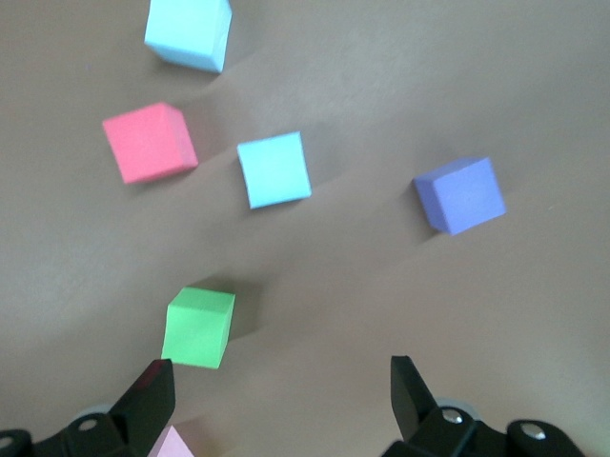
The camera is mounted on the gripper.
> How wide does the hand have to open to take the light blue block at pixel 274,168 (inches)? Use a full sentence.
The light blue block at pixel 274,168 measures 2.4 in across.
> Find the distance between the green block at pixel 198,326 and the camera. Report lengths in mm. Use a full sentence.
The depth of the green block at pixel 198,326 is 374 mm.
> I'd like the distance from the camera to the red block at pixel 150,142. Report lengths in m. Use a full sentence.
The red block at pixel 150,142 has a depth from the camera of 0.341 m.
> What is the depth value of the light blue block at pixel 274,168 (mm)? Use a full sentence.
The light blue block at pixel 274,168 has a depth from the camera of 351 mm.
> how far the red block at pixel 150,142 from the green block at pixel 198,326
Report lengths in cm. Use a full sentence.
A straight line from the red block at pixel 150,142 to the green block at pixel 198,326 would be 18.6 cm long.
